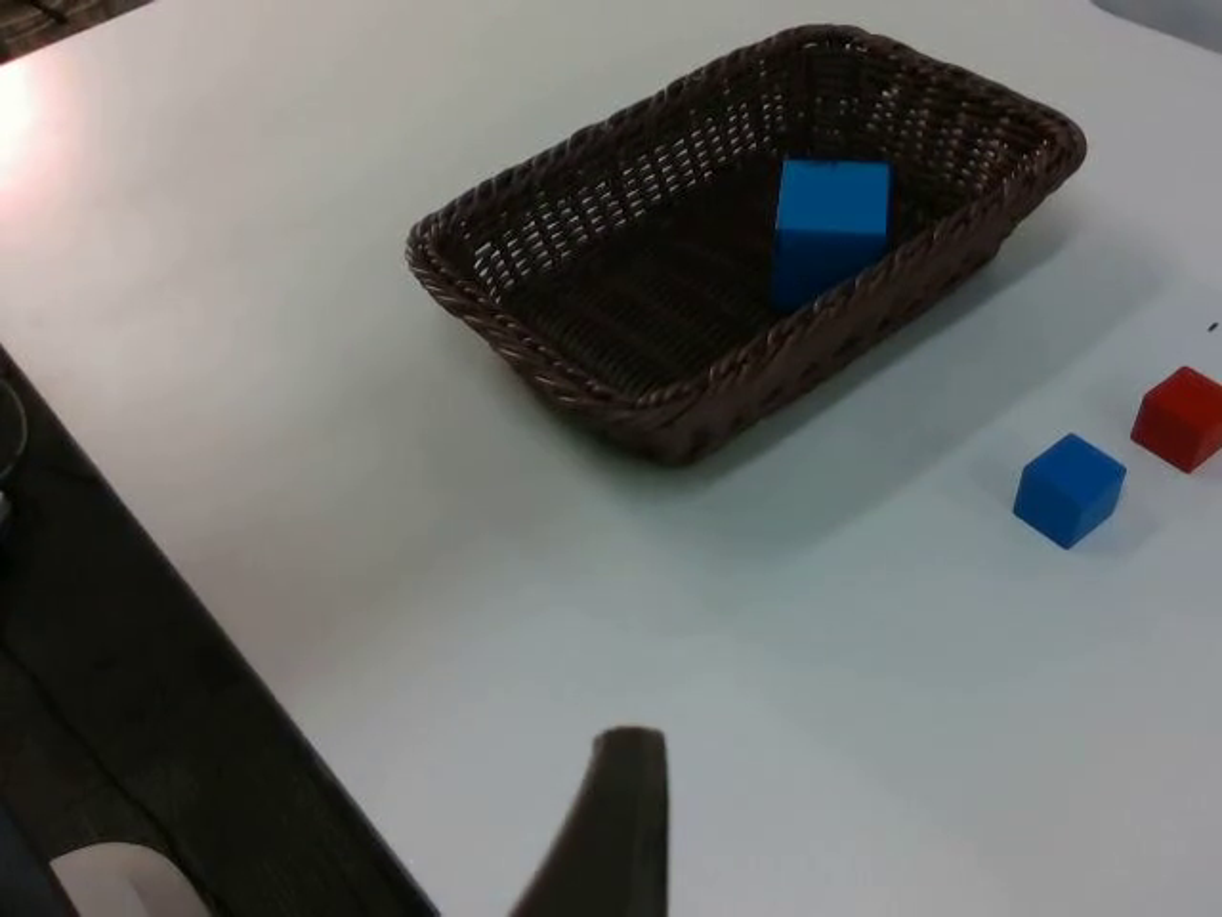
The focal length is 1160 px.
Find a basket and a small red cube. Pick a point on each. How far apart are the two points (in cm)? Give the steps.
Basket: pixel (556, 373), depth ≈ 47.5 cm
Small red cube: pixel (1182, 413), depth ≈ 48.9 cm
Difference in the image plane ≈ 26.1 cm
Depth difference = 48.9 − 47.5 = 1.4 cm
Total distance = √(difference in the image plane² + depth difference²) = √(26.1² + 1.4²) = 26.1 cm
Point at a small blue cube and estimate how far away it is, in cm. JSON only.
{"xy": [1070, 490], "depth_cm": 46.6}
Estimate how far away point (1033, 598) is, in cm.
46.5
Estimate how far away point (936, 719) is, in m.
0.433
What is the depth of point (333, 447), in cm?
55.2
